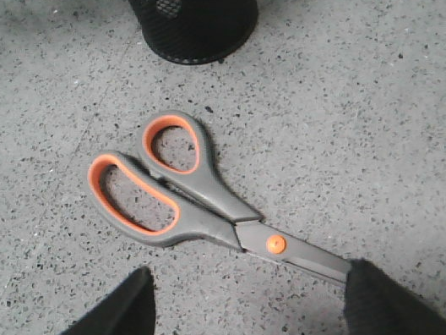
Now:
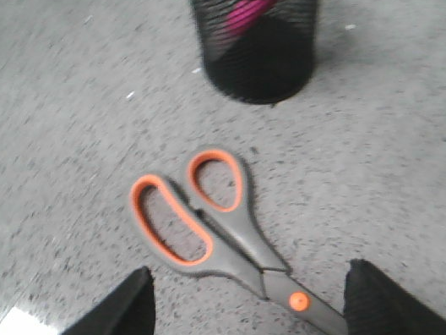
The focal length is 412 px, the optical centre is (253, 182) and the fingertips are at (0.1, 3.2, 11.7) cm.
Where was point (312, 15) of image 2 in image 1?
out of view
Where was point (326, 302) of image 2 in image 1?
[304, 240]
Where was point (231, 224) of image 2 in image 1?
[195, 185]
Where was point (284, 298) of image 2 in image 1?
[261, 245]
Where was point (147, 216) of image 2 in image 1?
[111, 197]
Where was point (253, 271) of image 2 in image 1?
[225, 225]
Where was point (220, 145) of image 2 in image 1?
[173, 111]
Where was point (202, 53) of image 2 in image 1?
[141, 22]
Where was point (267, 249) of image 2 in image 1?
[236, 201]
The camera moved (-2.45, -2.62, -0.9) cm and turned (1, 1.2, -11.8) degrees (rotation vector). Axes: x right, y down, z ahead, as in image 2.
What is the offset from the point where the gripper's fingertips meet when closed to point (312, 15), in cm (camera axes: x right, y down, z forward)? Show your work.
Same point in image 1: out of view, so can't triangulate
Depth ≈ 25.1 cm
Right of the camera = (x − centre x) × depth / focal length = (312 − 253) × 25.1 / 412 = 3.6 cm
Down from the camera = (y − centre y) × depth / focal length = (15 − 182) × 25.1 / 412 = -10.2 cm
From the fingertips = (right, down, depth) − fingertips = (3.6, -10.2, 25.1) − (0.1, 3.2, 11.7) = (3.5, -13.4, 13.4) cm
Would the fingertips close on that exact spot? no
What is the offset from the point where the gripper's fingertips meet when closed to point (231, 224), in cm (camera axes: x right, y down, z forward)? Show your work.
Same point in image 1: (195, 185)
Lens distortion: small
Corrected for the turn = (195, 185) rotated by (-1, -1.2, 11.8) degrees = (186, 179)
Shift in x = 186 − 231 = -45 px
Pixels from centre = 186 − 253 = -67 px
Depth = (focal length × move right − pixels from centre × move ahead) / shift = (412 × (-2.45) − (-67) × (-0.9)) / (-45) = (-1009.4 − 60.3) / (-45) = -1069.7 / (-45) = 23.8 cm
Right of the camera = (x − centre x) × depth / focal length = (231 − 253) × 23.8 / 412 = -1.3 cm
Down from the camera = (y − centre y) × depth / focal length = (224 − 182) × 23.8 / 412 = 2.4 cm
From the fingertips = (right, down, depth) − fingertips = (-1.3, 2.4, 23.8) − (0.1, 3.2, 11.7) = (-1.4, -0.8, 12.1) cm
Would the fingertips close on that exact spot? no
